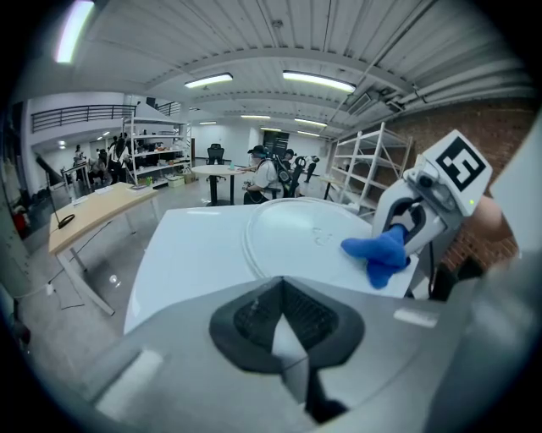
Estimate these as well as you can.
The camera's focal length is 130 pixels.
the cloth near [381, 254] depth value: 0.11 m
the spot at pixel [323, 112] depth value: 3.43 m
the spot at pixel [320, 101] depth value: 2.58 m
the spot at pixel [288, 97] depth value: 2.68 m
